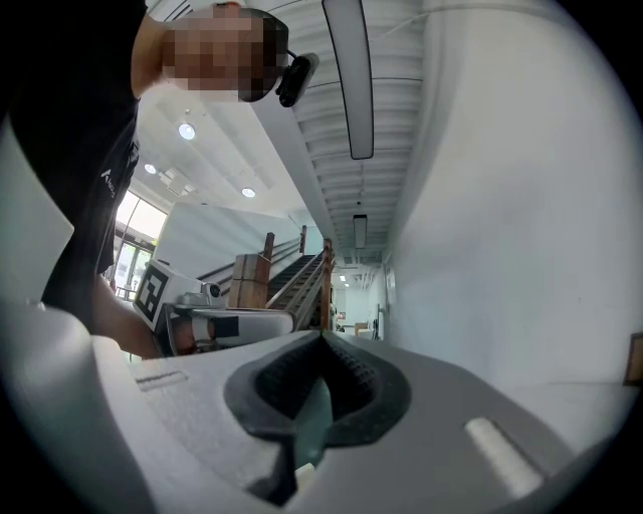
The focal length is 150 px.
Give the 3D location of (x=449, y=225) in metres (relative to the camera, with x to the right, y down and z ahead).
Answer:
(0.962, -0.219, 0.919)

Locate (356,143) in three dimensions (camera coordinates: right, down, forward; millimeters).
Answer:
(303, -956, 1104)

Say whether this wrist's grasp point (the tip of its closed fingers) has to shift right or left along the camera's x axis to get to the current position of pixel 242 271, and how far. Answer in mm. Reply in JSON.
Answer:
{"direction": "left", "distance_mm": 432}

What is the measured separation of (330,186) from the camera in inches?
84.74

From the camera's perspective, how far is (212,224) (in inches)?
81.05

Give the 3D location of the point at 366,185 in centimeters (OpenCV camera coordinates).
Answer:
(67.6, -103.3, 208.1)

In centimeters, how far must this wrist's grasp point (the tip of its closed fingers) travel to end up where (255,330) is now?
6.8

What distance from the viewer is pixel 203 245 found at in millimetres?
1889

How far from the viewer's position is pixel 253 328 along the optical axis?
0.135 m

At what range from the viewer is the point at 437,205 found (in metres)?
1.071

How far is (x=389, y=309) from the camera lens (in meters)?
3.356

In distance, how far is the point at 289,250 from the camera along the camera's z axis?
4.894m

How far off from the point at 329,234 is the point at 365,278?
2.148 metres

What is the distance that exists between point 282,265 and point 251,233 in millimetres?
1539

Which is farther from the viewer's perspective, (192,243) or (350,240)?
(350,240)

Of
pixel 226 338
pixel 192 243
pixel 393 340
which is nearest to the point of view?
pixel 226 338

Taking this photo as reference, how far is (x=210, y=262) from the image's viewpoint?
1.990m

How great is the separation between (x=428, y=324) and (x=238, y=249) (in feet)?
10.041

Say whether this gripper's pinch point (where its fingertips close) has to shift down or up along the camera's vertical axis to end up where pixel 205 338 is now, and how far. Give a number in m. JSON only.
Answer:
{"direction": "down", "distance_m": 0.039}

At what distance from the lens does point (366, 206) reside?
254.6cm

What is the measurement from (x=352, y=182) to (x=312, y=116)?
3.465 feet

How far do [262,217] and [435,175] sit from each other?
3.437 m

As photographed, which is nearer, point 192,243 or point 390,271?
point 192,243

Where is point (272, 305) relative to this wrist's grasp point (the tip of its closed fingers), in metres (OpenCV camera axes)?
(-0.339, 0.316, 0.929)

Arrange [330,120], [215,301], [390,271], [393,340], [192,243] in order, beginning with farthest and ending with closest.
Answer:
[390,271] → [393,340] → [192,243] → [330,120] → [215,301]

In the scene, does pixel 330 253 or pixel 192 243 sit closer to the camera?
pixel 192 243

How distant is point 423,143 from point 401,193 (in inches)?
41.98
